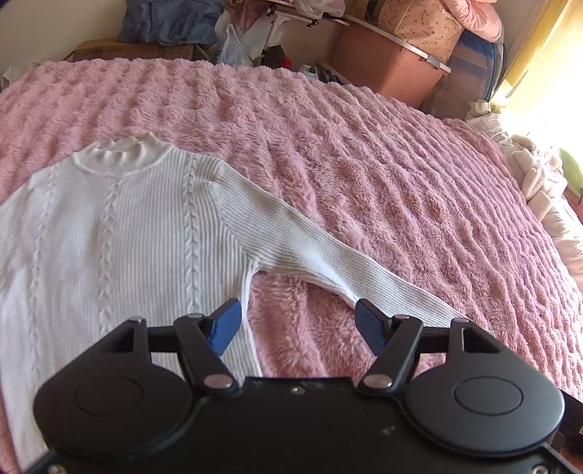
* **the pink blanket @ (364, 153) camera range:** 55.0 centimetres
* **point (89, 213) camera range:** 26.6 centimetres
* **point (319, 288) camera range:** 32.8 centimetres
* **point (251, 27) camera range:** 118.1 centimetres
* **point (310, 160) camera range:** 48.2 centimetres
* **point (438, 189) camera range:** 57.7 centimetres
